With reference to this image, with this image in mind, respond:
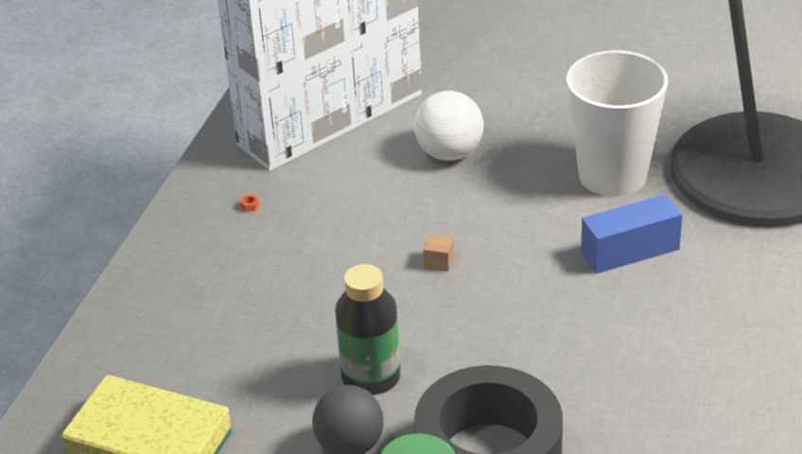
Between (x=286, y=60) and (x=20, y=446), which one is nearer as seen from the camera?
(x=20, y=446)

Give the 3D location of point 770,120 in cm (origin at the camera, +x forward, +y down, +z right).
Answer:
(161.6, -10.3, 35.8)

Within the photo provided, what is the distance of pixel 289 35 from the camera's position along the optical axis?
154.8cm

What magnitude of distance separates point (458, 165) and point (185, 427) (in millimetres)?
429

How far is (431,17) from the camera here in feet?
5.964

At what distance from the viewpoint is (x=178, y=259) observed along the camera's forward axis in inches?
59.96

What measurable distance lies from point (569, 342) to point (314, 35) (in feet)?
1.276

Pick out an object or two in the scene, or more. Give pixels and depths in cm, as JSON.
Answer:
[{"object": "block", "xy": [631, 234], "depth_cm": 146.7}, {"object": "nut", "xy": [250, 202], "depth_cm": 158.1}]

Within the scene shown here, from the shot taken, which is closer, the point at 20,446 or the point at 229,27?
the point at 20,446

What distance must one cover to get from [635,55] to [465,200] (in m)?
0.207

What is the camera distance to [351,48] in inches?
63.32

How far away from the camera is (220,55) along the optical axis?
9.618 feet

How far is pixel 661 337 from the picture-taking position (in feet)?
4.647

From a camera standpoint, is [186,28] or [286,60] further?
[186,28]

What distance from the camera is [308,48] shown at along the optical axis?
5.156ft

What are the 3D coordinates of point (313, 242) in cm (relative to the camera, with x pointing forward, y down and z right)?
(153.3, 1.4, -8.0)

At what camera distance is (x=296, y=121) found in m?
1.609

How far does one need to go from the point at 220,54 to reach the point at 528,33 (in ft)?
4.065
